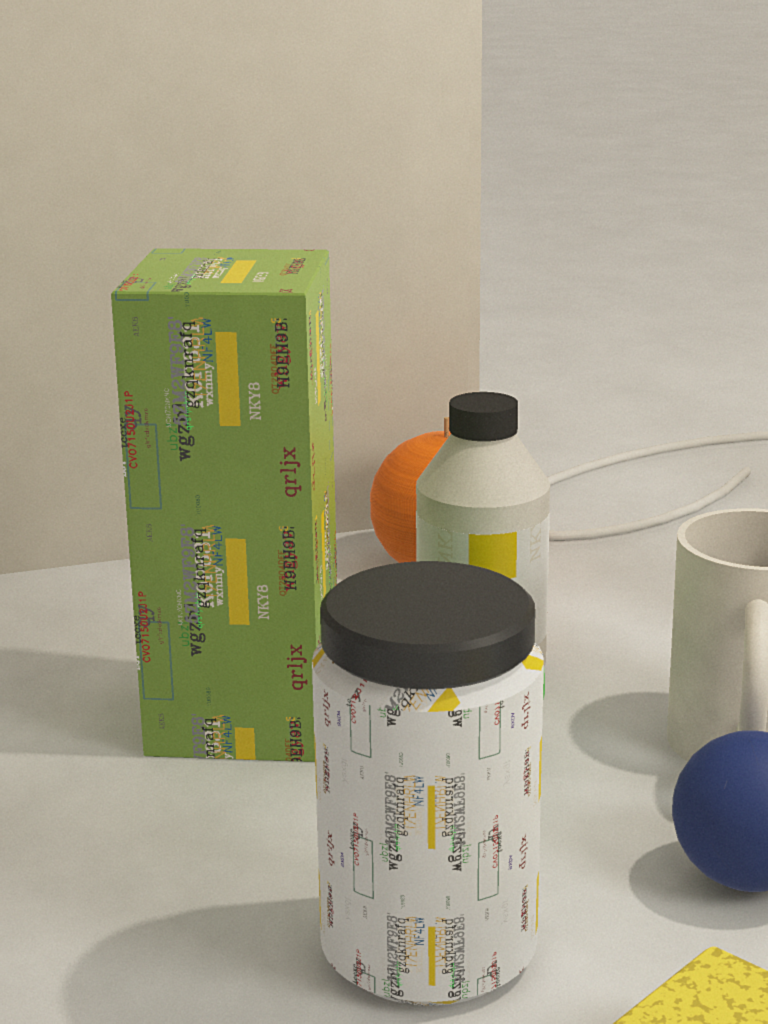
The range from the camera to the mug at pixel column 719, row 629 is 68.7 cm.
The segment joining the box at pixel column 227, row 494 and the jar at pixel column 428, row 780 has a length of 18.7 cm.
The estimated depth of the surface at column 366, row 287 from the camera is 91.1 cm.
The distance from the camera to the jar at pixel column 428, row 780 is 53.4 cm.
The straight-line distance between the mug at pixel column 719, row 629 and the surface at column 271, row 678 is 17.9 cm.
